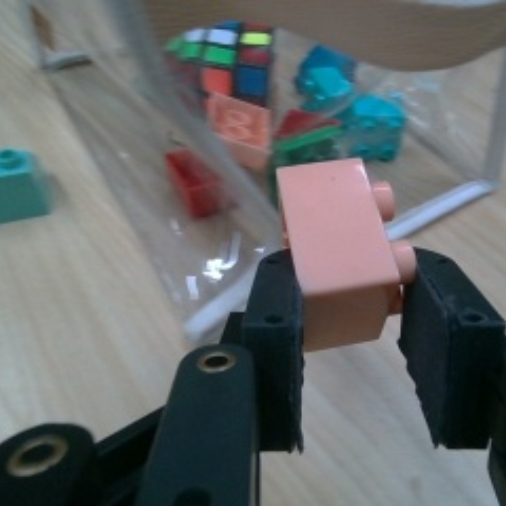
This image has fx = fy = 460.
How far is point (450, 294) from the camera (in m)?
0.083
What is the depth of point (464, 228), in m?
0.259
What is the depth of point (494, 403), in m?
0.076
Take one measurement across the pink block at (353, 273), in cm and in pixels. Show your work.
Physical size ≈ 4.2 cm
Opposite edges: (335, 161), (365, 340)
Apparent size = √((365 − 335)² + (340 − 161)²) = 181 px
